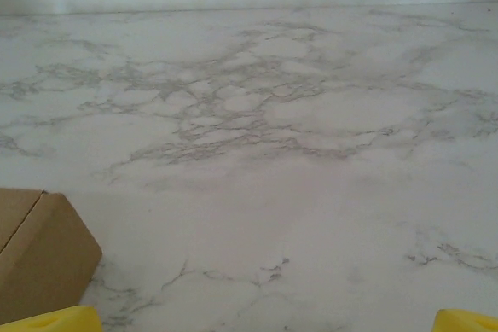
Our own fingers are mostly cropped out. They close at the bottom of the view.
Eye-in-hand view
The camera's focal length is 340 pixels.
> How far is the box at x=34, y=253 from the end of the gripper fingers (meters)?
Something like 0.105 meters.
